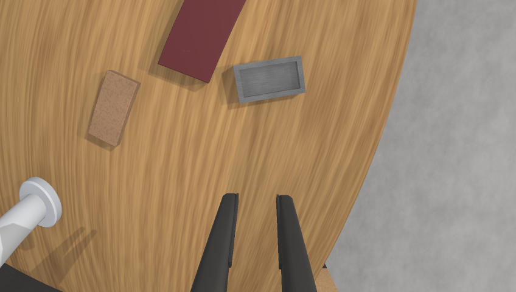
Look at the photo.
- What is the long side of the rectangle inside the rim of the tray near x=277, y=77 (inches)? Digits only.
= 3
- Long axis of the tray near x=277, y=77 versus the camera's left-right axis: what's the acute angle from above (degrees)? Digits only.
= 9
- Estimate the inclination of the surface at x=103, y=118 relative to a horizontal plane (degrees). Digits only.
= 0
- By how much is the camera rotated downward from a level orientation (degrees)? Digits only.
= 72
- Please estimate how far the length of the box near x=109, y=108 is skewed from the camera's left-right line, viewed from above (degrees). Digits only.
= 63
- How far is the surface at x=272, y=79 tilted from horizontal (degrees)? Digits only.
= 0
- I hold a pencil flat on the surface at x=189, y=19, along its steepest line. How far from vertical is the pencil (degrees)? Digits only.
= 90
